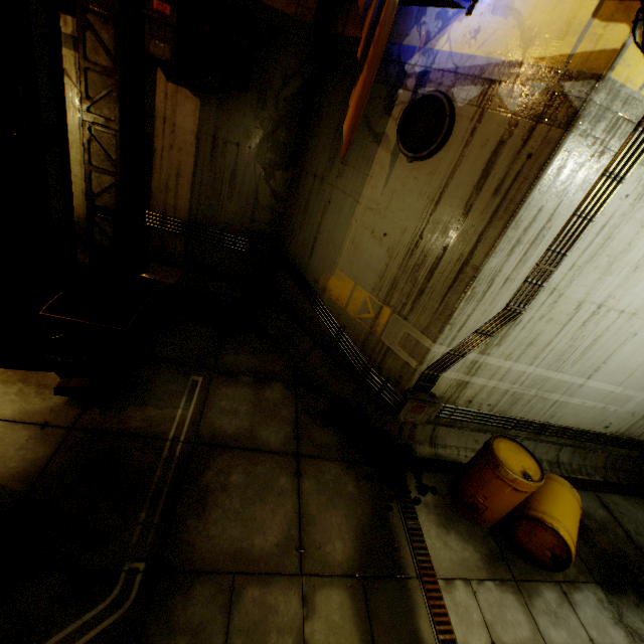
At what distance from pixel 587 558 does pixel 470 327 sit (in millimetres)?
4121

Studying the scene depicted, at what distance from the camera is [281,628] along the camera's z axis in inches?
126

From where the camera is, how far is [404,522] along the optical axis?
452 centimetres

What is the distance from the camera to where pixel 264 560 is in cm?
361

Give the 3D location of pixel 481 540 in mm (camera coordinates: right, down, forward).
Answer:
(2312, 3173, 4668)

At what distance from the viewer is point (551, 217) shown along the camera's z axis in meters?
3.81

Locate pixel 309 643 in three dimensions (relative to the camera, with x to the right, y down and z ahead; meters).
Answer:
(-0.12, 3.16, 3.17)

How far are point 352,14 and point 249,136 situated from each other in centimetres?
248

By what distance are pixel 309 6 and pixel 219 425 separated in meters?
6.73

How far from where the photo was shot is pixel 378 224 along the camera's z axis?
16.9 ft

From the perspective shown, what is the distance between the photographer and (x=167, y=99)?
5.64 m

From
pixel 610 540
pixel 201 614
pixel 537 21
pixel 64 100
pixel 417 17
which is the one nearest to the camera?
pixel 201 614

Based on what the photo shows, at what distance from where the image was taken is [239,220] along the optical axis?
6891 mm

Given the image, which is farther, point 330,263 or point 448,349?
point 330,263

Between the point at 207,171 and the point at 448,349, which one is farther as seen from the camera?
the point at 207,171

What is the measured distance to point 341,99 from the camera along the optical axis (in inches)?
210

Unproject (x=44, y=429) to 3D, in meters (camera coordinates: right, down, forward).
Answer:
(-3.45, 1.33, 4.01)

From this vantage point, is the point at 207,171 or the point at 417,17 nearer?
the point at 417,17

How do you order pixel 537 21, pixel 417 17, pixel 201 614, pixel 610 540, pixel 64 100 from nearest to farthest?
pixel 201 614, pixel 537 21, pixel 64 100, pixel 417 17, pixel 610 540

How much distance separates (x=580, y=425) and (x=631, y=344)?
195 cm

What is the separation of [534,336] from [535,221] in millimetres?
1849

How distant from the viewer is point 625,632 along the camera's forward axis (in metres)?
4.25

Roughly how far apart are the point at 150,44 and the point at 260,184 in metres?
2.57
